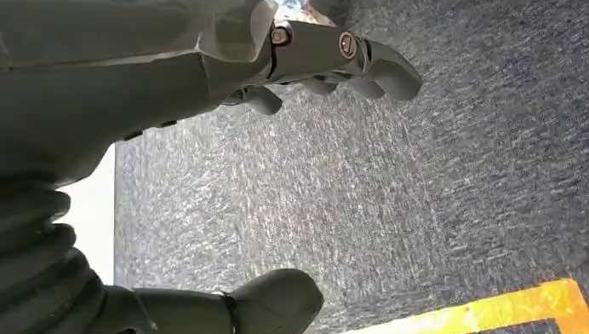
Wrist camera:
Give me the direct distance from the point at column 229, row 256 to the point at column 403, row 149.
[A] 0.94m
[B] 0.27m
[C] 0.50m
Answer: C
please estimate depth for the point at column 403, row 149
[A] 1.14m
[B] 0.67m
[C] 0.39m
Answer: B
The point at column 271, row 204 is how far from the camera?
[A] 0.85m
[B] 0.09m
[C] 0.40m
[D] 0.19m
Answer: A
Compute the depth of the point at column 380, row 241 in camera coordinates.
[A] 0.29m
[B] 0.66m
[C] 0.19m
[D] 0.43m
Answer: B
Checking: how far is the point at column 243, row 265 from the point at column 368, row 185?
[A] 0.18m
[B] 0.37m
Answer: B
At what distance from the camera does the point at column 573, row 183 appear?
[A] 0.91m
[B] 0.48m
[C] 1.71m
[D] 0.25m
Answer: B
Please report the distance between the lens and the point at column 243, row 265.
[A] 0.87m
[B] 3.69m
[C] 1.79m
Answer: A
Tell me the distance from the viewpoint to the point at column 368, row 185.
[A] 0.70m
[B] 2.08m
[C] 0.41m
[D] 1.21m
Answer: A
